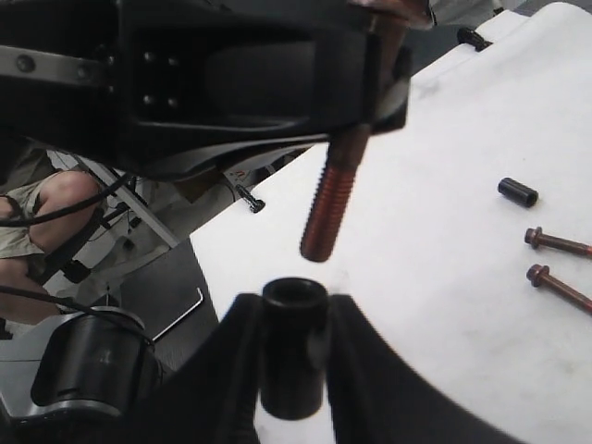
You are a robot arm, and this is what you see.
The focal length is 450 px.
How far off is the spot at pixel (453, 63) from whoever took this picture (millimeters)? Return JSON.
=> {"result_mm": 674}
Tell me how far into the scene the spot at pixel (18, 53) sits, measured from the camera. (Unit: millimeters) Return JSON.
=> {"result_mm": 118}
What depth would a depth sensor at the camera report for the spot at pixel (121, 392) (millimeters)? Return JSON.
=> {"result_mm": 336}
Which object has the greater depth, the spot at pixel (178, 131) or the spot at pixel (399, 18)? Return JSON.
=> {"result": "spot at pixel (178, 131)"}
